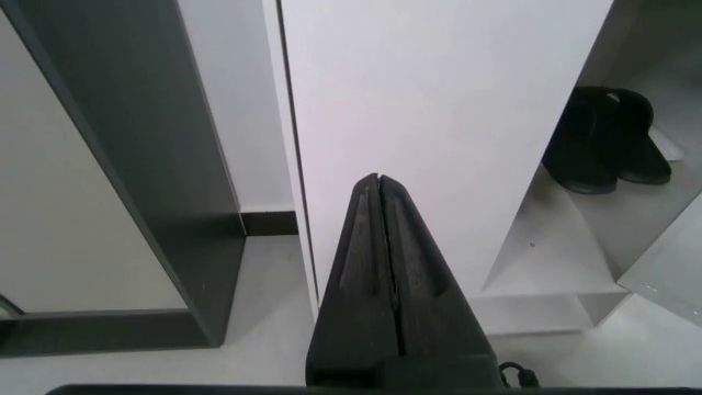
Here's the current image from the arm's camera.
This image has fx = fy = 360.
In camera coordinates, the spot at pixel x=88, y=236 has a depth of 0.40 meters.
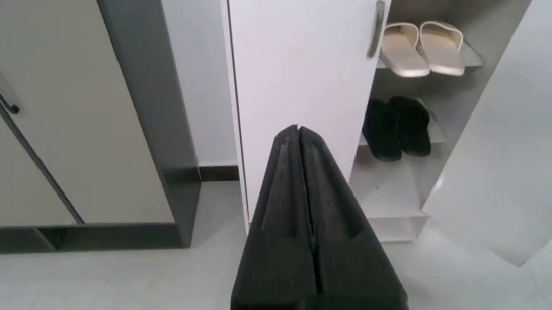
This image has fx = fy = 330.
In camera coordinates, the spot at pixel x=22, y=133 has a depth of 0.63 meters.
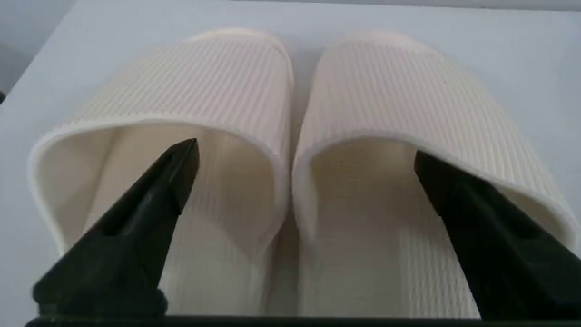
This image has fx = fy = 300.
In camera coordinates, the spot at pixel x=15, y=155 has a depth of 0.22 meters.
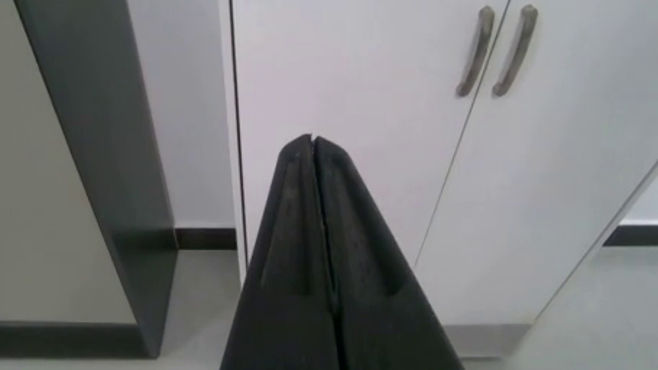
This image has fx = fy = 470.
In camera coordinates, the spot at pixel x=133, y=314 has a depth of 0.74 meters.
